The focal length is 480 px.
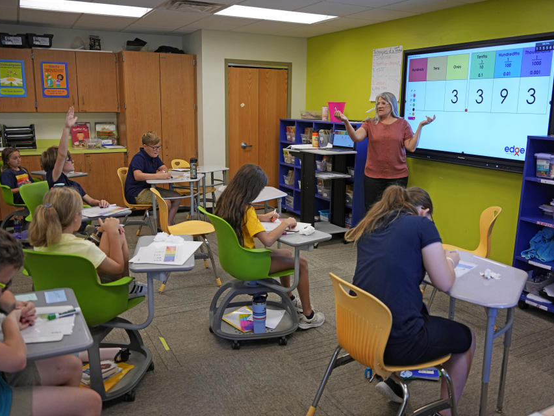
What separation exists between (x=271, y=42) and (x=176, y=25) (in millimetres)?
1465

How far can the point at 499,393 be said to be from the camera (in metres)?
2.55

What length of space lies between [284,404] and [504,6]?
401 centimetres

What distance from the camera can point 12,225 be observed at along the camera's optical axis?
22.1ft

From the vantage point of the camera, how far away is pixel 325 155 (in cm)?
602

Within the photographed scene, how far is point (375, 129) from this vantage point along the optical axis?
16.7ft

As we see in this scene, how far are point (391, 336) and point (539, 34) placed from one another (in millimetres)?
3133

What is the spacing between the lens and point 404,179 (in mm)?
5123

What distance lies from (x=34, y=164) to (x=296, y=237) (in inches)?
194

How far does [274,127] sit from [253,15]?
2.11 m

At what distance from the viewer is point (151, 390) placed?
2.72m

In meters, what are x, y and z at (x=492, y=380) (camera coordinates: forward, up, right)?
(2.86, -1.02, 1.28)

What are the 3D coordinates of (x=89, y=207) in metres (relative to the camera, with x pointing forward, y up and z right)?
(4.40, 0.01, -1.70)

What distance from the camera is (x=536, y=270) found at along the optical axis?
157 inches

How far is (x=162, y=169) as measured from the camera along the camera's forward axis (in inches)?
217

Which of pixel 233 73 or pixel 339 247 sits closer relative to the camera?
pixel 339 247

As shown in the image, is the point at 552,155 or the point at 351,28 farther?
the point at 351,28

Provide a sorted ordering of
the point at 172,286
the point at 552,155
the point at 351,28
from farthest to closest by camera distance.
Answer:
the point at 351,28 > the point at 172,286 > the point at 552,155

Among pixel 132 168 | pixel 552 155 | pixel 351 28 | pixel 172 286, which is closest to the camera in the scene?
pixel 552 155

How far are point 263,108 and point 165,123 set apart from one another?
150 cm

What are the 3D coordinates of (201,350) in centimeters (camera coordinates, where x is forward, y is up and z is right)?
(318, -94, -49)

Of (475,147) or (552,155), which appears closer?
(552,155)

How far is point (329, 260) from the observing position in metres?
5.10
